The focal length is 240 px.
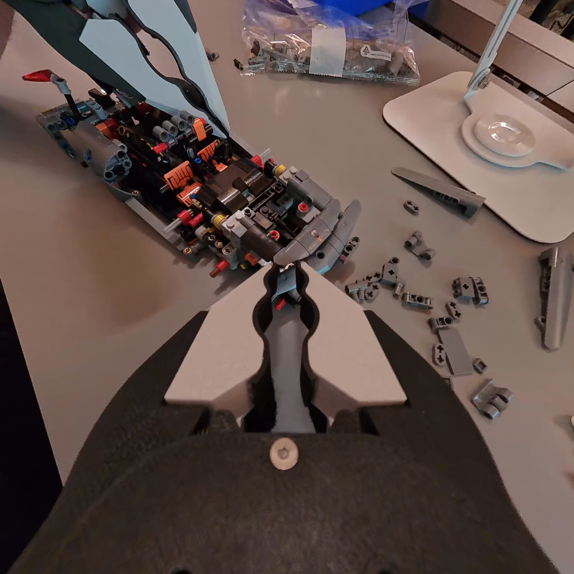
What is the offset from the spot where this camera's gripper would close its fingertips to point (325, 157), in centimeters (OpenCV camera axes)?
(3.9, -11.9, 9.7)

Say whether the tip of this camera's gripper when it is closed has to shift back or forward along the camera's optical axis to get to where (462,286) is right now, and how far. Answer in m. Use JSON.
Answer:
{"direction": "forward", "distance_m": 0.037}

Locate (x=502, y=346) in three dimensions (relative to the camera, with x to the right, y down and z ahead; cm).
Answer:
(16.2, 4.5, 18.1)

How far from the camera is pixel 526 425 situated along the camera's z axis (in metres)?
0.161

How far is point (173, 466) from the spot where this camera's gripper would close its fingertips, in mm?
119

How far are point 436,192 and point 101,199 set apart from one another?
1.018 ft

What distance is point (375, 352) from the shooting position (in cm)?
7.7

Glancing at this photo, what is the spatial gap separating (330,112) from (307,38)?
9.6cm

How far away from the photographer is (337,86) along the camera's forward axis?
0.296 m

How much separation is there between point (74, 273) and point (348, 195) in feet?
0.794

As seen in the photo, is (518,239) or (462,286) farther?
(518,239)

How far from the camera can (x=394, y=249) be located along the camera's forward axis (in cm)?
21.0

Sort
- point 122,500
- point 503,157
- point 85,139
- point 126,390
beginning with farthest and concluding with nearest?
point 503,157
point 85,139
point 126,390
point 122,500

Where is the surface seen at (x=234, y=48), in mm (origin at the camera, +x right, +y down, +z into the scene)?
(-69, -315, 318)

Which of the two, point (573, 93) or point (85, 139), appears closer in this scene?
point (85, 139)

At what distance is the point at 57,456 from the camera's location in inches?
5.68

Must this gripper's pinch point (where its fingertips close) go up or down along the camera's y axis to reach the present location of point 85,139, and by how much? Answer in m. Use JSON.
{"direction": "up", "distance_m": 0.095}

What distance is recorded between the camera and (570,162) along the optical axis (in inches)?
9.78

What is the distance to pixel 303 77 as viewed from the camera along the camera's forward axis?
30.0cm

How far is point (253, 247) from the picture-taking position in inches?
5.99

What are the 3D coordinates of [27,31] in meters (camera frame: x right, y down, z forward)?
(-0.337, -0.331, 0.312)

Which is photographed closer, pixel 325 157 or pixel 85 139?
pixel 85 139

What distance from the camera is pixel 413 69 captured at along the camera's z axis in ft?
0.964

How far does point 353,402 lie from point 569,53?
1.987 ft

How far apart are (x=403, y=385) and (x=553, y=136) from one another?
38.4 centimetres

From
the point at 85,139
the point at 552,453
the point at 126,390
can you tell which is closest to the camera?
the point at 126,390

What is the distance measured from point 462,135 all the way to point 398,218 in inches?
5.37
